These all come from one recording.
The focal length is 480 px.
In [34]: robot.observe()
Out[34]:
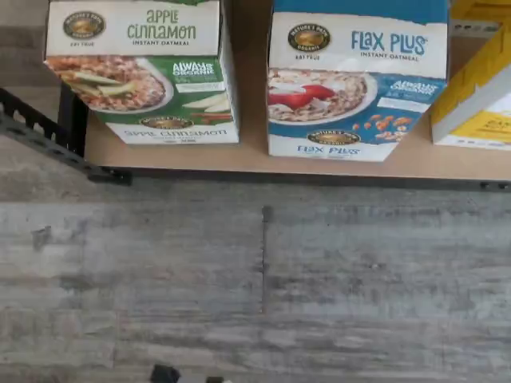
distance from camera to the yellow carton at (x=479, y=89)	0.41 m
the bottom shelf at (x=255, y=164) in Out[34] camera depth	0.53 m
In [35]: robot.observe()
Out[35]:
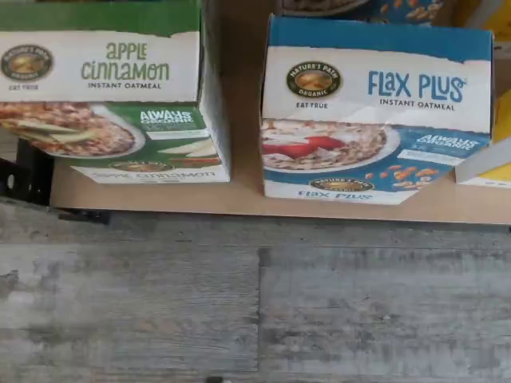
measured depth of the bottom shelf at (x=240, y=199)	0.46 m
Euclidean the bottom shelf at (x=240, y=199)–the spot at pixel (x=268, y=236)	0.09 m
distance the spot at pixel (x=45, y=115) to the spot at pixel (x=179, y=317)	0.31 m
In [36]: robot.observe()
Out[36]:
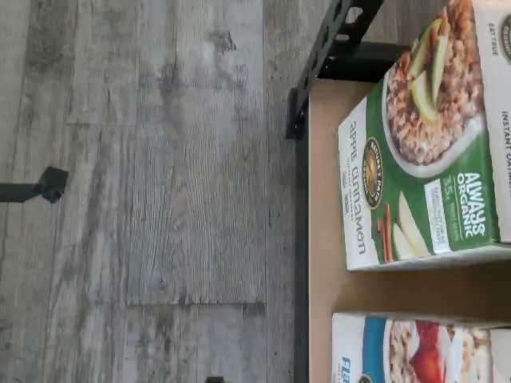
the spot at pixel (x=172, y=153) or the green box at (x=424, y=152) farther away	the spot at pixel (x=172, y=153)
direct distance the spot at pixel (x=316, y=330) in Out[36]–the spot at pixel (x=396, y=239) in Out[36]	0.13 m
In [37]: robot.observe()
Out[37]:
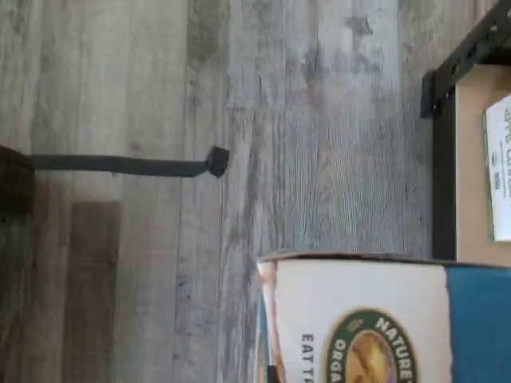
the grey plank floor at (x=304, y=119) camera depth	0.55 m
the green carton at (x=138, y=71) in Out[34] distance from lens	0.35 m
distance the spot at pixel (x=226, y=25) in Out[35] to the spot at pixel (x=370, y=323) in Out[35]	0.34 m
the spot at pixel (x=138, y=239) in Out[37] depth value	0.54 m
